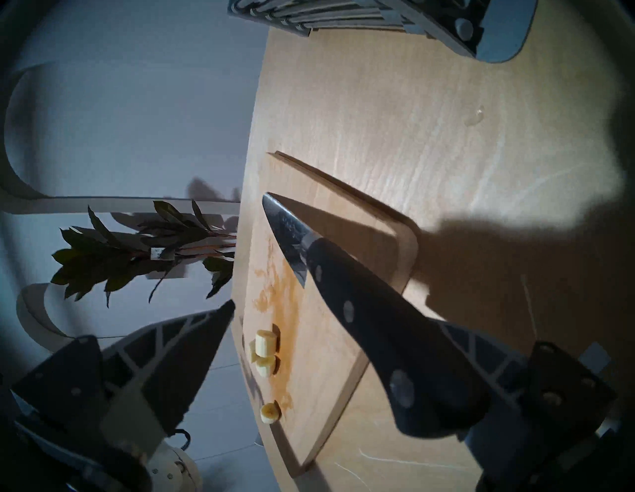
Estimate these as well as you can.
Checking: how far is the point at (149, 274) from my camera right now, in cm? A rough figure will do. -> The point at (149, 274) sits about 148cm away.
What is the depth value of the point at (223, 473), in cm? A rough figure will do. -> Estimated at 156cm.
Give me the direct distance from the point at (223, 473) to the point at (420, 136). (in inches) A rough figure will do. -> I'd say 97in.
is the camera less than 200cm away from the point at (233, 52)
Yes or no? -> Yes
